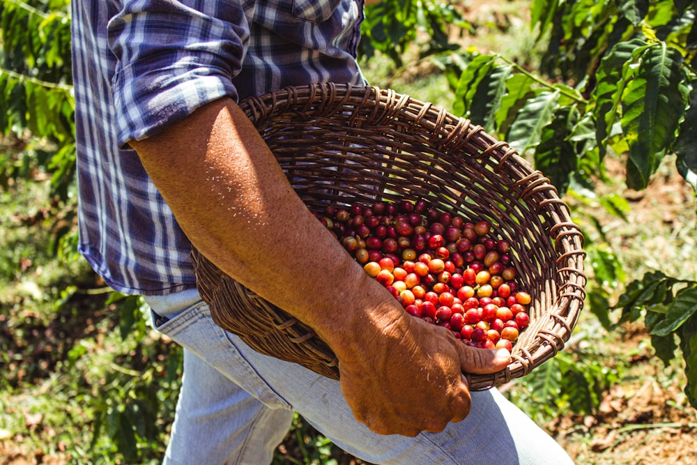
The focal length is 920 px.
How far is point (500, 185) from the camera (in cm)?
96.9
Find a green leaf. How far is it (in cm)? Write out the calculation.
Position in the image: (653, 111)
Opposite edges: (636, 189), (665, 45)
Size in the image = sqrt((665 - 636)^2 + (189 - 45)^2) = 147 px
Physical size ≈ 15.0 cm
Distance = focal length * physical size / size in the image = 920 * 15.0 / 147 = 93.9 cm
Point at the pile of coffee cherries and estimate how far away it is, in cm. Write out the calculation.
Position in the image: (436, 267)
Opposite edges: (327, 206), (528, 323)
Size in the image = sqrt((528 - 327)^2 + (323 - 206)^2) = 233 px
Physical size ≈ 24.5 cm
Distance = focal length * physical size / size in the image = 920 * 24.5 / 233 = 96.7 cm
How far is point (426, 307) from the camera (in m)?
0.91
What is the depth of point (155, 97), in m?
0.73
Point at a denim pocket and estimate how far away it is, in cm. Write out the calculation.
Position in the image: (223, 352)
Opposite edges: (175, 316), (290, 406)
Size in the image = sqrt((290 - 175)^2 + (406 - 316)^2) = 146 px
Physical size ≈ 14.8 cm
Distance = focal length * physical size / size in the image = 920 * 14.8 / 146 = 93.3 cm
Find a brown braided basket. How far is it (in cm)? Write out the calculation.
Position in the image: (395, 170)
Opposite edges: (244, 111), (582, 251)
Size in the image = sqrt((582 - 244)^2 + (251 - 111)^2) = 366 px
Physical size ≈ 37.6 cm
Distance = focal length * physical size / size in the image = 920 * 37.6 / 366 = 94.5 cm
